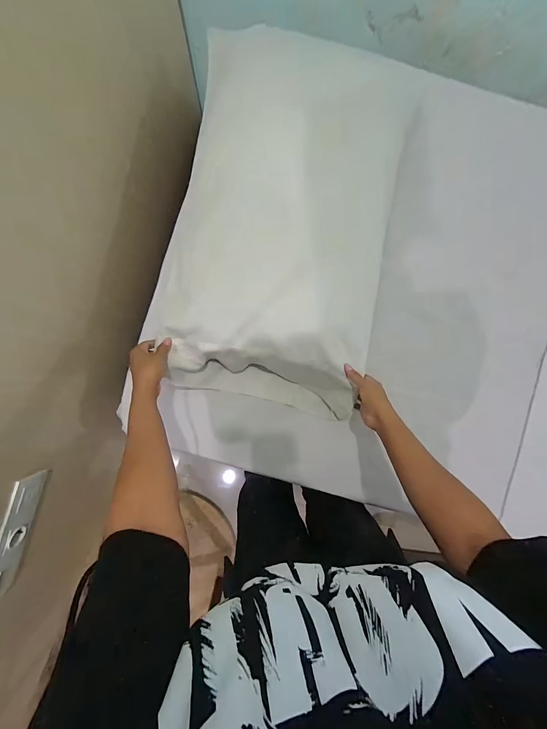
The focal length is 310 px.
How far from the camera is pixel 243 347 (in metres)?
0.564

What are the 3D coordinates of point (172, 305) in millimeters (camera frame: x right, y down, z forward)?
(-188, -111, 582)

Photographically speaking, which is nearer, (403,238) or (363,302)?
(363,302)

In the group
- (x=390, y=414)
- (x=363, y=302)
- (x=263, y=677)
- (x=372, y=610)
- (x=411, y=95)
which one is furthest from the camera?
(x=411, y=95)

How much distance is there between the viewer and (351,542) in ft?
2.697

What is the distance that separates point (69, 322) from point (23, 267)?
0.150m

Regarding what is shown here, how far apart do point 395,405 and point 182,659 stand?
2.513ft

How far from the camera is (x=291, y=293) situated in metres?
0.554

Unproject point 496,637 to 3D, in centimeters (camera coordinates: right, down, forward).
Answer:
(14.7, 18.0, 20.5)

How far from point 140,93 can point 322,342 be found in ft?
2.263

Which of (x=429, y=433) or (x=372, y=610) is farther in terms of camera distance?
(x=429, y=433)

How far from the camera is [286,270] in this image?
551 millimetres

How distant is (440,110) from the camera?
2.357ft

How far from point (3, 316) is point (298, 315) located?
533mm

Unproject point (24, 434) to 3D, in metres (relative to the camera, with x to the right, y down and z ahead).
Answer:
(-0.518, 0.145, 0.646)

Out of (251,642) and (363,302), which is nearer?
(251,642)

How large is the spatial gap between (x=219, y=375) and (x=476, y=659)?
0.560 meters

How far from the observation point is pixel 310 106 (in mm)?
576

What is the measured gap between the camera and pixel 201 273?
0.562 metres

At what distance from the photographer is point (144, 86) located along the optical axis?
2.258 ft

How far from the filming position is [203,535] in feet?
4.020

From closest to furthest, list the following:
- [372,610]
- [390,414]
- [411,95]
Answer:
[372,610] → [390,414] → [411,95]

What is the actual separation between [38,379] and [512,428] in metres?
1.077
